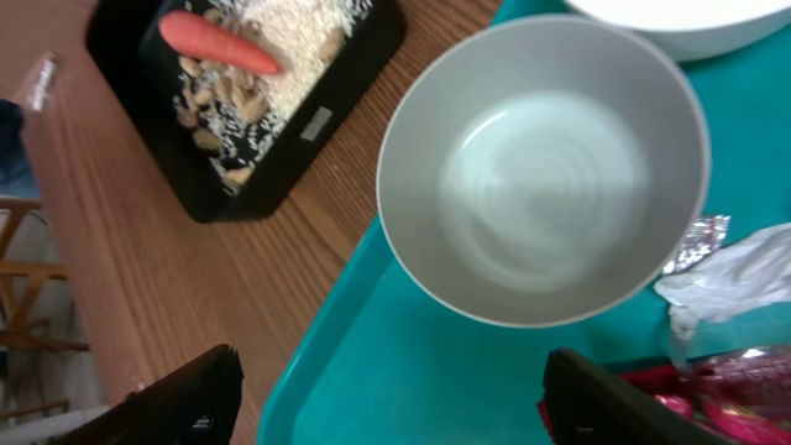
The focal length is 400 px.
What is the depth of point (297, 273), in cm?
25.7
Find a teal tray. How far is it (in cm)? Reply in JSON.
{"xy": [408, 375], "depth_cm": 21.1}
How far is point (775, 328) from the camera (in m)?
0.143
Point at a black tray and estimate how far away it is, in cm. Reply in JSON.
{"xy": [121, 20], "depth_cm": 35.7}
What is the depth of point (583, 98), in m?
0.177
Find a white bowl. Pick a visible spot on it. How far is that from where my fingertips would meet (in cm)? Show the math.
Where the fingertips would meet: pixel (391, 367), depth ≈ 9.5 cm
White bowl: pixel (541, 174), depth ≈ 18.9 cm
Ahead = object depth - fingertip depth = 18.9 - 9.5 = 9.4 cm
Right of the fingertips ≈ 7.1 cm
Down from the fingertips ≈ -5.6 cm
Straight-line distance = √(ahead² + right² + down²) = √(9.4² + 7.1² + (-5.6)²) = 13.0 cm
